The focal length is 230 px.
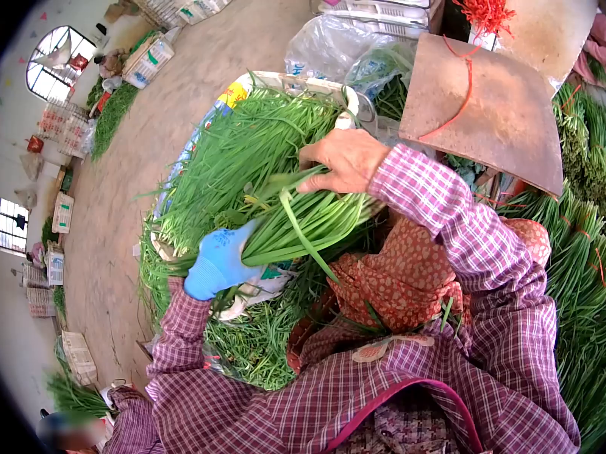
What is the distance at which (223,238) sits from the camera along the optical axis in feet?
1.020

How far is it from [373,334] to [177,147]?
1458 millimetres

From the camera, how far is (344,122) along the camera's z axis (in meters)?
0.491

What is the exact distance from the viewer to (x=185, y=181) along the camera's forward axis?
68.9cm

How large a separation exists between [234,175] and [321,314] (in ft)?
1.390

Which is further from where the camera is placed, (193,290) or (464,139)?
(464,139)

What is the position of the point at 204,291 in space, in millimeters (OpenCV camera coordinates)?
(-132, 86, 282)

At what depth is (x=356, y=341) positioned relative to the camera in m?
0.382

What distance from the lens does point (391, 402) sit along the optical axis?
0.613ft

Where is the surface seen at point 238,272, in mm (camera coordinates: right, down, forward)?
(-90, 63, 313)

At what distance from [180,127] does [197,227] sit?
1.030 metres

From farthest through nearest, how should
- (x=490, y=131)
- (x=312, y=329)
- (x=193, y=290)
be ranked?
(x=312, y=329) > (x=490, y=131) > (x=193, y=290)

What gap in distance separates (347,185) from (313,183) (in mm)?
49

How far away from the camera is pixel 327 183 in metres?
0.258

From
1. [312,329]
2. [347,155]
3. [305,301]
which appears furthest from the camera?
[305,301]

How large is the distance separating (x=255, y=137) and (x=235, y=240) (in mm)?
393

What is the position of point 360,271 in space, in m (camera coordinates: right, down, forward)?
(0.113, 0.090, 0.449)

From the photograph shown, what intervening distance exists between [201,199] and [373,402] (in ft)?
2.166

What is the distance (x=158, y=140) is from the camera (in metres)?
1.366

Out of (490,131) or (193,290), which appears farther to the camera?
(490,131)

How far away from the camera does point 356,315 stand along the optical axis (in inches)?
16.00

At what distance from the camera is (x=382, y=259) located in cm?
43.7
